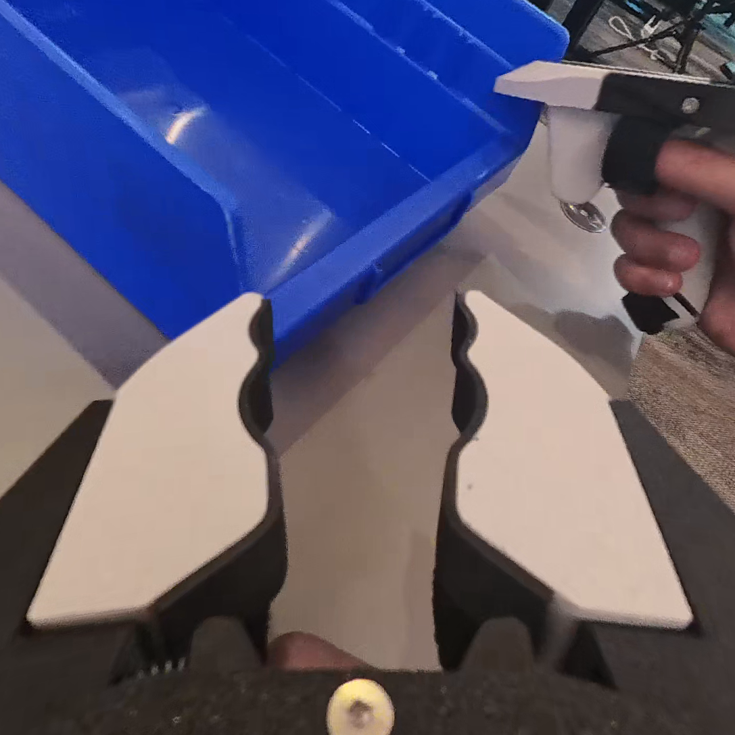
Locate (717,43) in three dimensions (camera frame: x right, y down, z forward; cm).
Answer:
(212.9, -197.6, 319.2)

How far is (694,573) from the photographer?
0.218ft

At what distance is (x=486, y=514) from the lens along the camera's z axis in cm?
7.4

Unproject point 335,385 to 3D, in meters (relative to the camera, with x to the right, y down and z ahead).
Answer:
(-0.013, 0.006, 0.226)

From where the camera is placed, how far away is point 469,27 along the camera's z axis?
0.27 metres

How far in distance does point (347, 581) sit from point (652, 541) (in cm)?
13.5

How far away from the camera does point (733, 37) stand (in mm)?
3343

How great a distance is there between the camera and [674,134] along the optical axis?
0.22 m

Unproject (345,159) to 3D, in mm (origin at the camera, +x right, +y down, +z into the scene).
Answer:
(-12, -120, 304)

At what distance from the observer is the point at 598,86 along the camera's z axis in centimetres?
22.4

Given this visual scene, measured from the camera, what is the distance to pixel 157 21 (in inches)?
12.32

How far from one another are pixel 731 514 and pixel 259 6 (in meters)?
0.36

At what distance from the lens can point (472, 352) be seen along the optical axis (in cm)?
10.3

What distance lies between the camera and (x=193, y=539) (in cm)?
7.1
